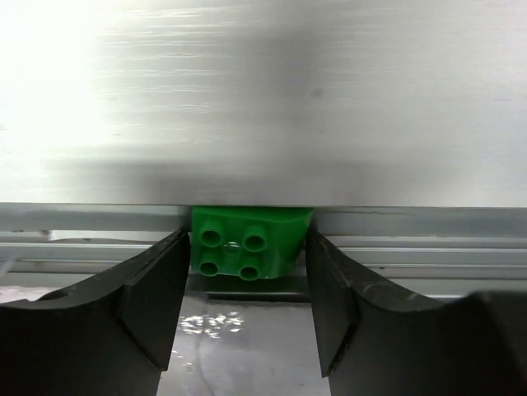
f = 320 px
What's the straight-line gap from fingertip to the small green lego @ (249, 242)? ~2.9 centimeters.
